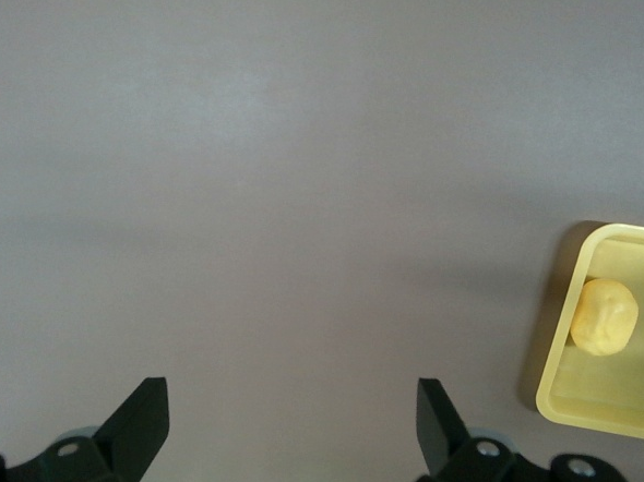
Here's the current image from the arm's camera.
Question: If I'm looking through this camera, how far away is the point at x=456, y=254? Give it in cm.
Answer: 52.0 centimeters

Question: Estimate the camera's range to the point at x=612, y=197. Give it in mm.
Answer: 485 millimeters

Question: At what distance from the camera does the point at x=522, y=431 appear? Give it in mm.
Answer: 557 millimeters

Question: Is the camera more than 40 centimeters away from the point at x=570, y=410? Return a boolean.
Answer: true

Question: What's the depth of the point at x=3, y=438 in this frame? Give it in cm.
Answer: 66.9 centimeters

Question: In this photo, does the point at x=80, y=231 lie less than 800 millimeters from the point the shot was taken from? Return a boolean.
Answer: true

